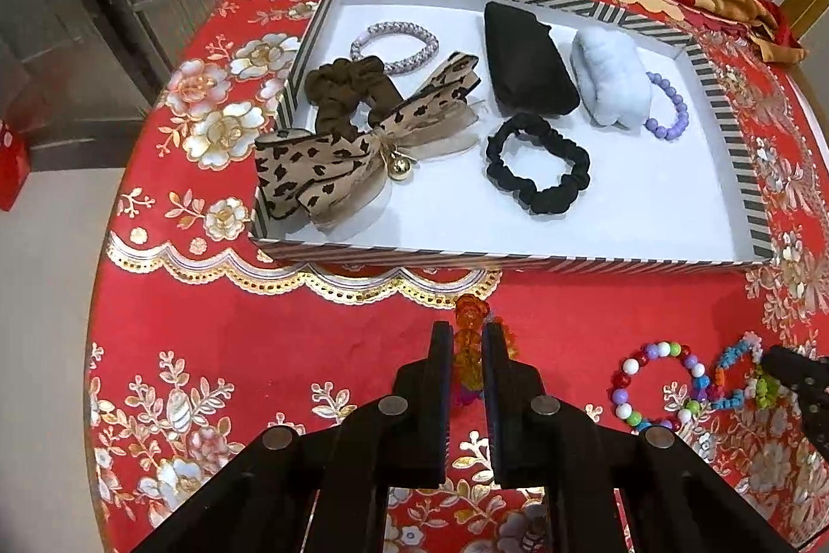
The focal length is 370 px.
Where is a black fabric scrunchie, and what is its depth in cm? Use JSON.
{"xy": [558, 198], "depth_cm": 21.4}
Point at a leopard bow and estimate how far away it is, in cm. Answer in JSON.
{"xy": [329, 176], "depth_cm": 18.3}
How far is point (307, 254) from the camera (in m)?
0.17
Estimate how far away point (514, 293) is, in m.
0.21
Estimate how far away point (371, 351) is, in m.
0.19
